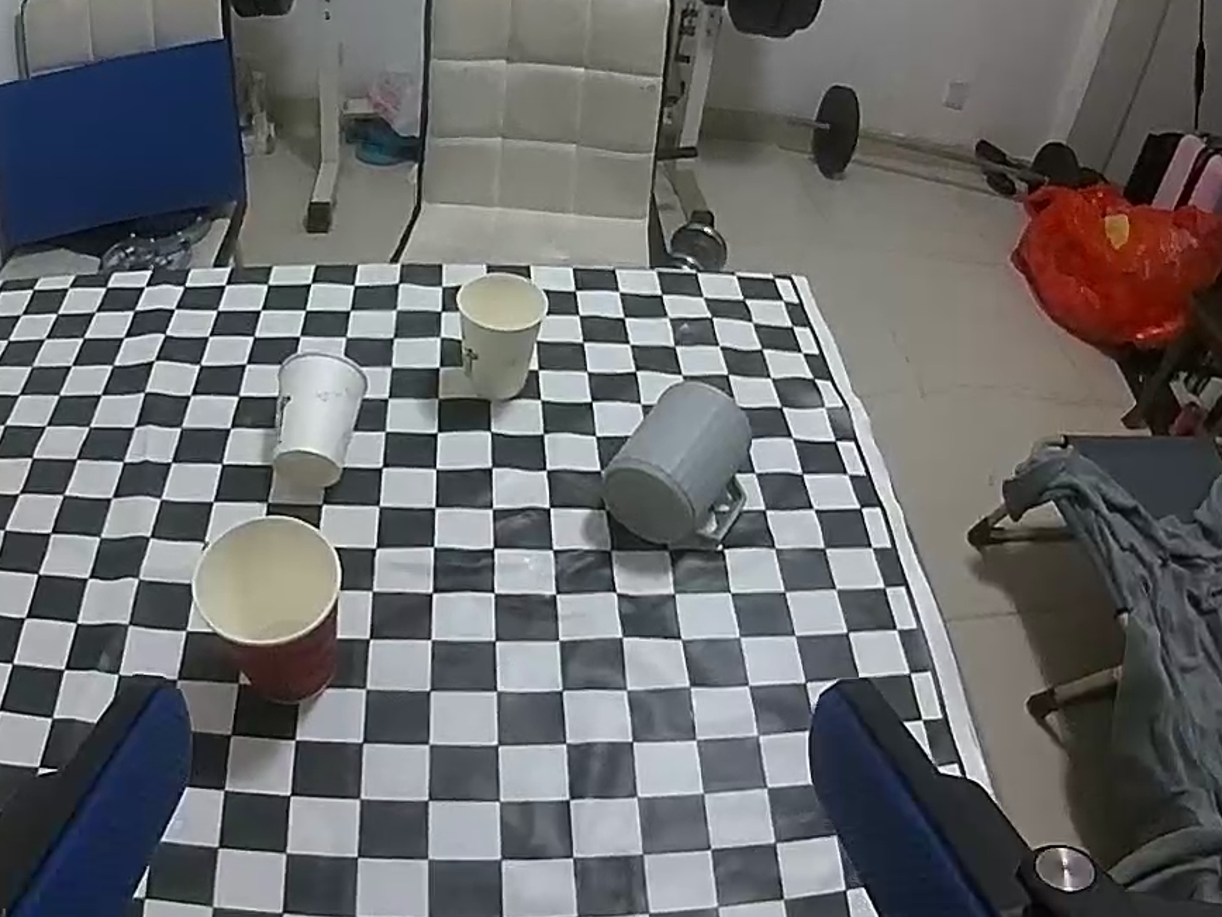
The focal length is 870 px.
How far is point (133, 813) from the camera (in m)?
0.10
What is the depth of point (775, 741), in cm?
55.5
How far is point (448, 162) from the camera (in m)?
1.44
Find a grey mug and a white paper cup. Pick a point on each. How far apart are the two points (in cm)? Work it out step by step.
Grey mug: at (677, 464), depth ≈ 61.7 cm
White paper cup: at (318, 426), depth ≈ 65.2 cm
Gap across the image ≈ 26.6 cm
Depth gap = 65.2 − 61.7 = 3.5 cm
Distance = √(gap across the image² + depth gap²) = √(26.6² + 3.5²) = 26.8 cm
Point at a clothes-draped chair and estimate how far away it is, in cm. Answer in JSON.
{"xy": [1195, 566], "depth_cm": 125.5}
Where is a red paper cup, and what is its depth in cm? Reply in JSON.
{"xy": [273, 609], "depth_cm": 50.1}
